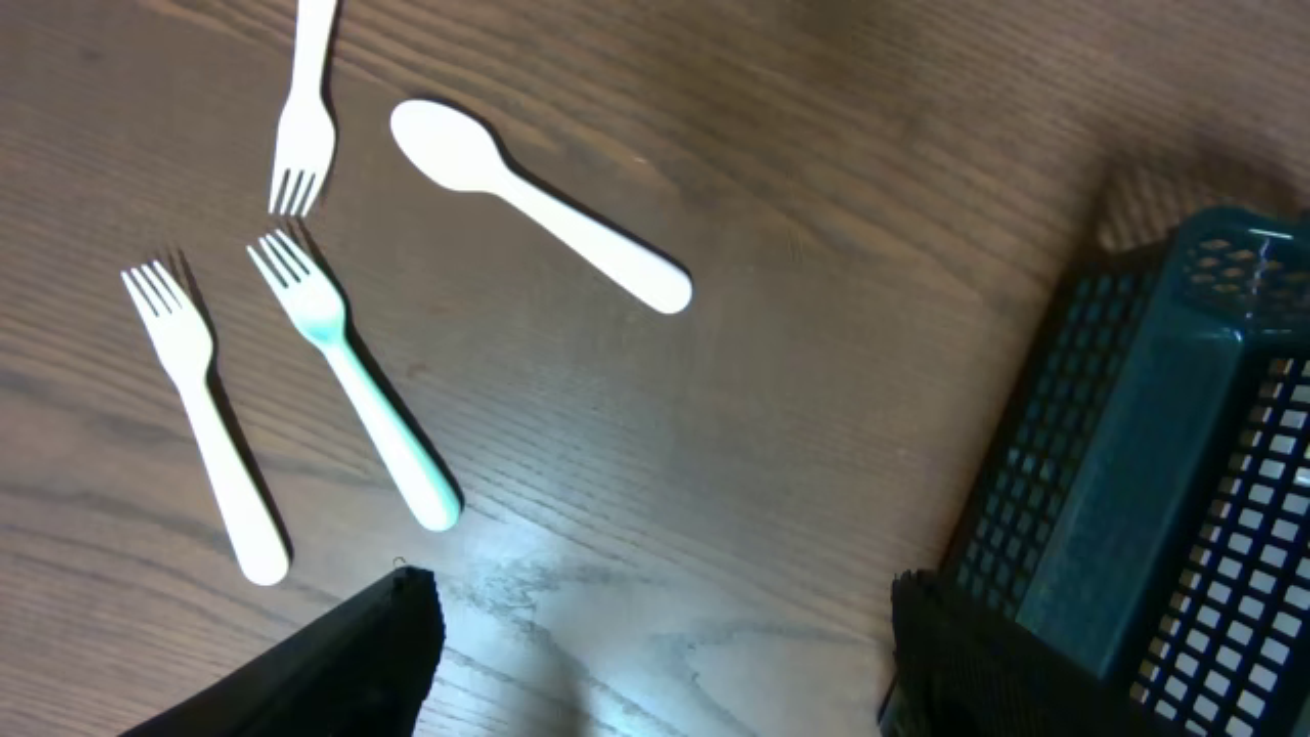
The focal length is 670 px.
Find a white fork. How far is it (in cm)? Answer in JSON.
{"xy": [175, 324], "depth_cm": 31.5}
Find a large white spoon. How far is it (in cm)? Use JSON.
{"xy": [443, 140], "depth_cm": 31.2}
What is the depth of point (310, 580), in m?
0.330
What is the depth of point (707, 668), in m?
0.339
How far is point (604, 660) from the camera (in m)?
0.338
